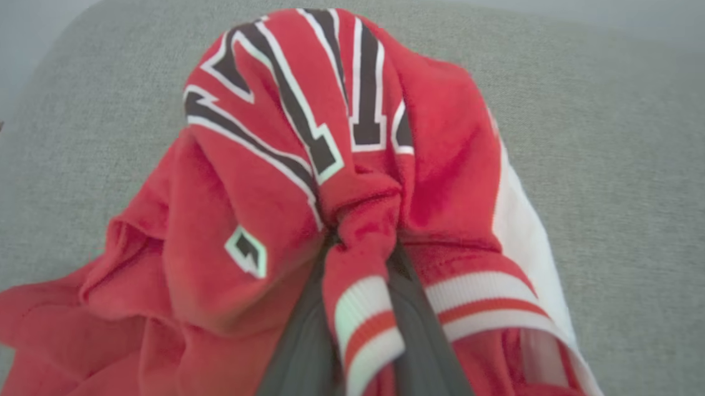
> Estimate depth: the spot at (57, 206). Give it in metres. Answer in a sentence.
Measured from the camera, the spot at (57, 206) is 0.16 m away.
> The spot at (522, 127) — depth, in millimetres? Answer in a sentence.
Along the camera's viewing axis, the spot at (522, 127) is 176 mm out.
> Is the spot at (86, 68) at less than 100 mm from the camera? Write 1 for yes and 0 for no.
0
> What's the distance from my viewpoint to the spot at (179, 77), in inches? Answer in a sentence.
Relative to the camera, the spot at (179, 77) sits at a depth of 7 in.
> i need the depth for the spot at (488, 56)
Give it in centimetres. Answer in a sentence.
The spot at (488, 56) is at a depth of 20 cm.
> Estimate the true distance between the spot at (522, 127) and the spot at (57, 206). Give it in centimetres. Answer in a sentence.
The spot at (57, 206) lies at a distance from the spot at (522, 127) of about 26 cm.
